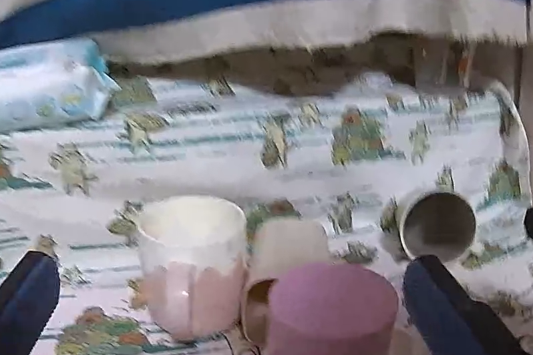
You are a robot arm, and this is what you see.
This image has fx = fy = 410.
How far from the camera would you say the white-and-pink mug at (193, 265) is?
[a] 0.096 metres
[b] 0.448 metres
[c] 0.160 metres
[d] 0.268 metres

d

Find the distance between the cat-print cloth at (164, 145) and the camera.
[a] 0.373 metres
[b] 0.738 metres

a

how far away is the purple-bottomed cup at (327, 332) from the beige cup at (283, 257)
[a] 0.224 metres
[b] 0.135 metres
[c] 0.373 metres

b

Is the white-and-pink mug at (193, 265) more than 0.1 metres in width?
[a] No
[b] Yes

a

